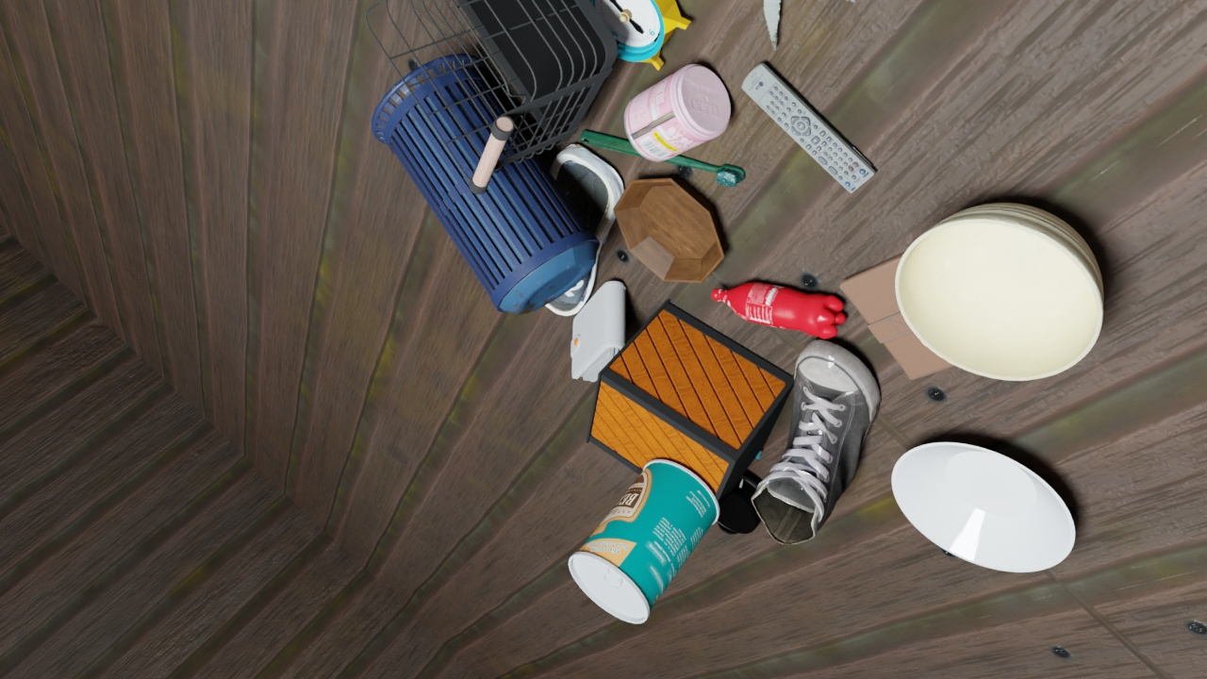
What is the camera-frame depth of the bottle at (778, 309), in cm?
87.6
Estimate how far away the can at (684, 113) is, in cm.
78.3
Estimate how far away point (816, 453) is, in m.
0.87
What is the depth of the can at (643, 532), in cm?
92.8
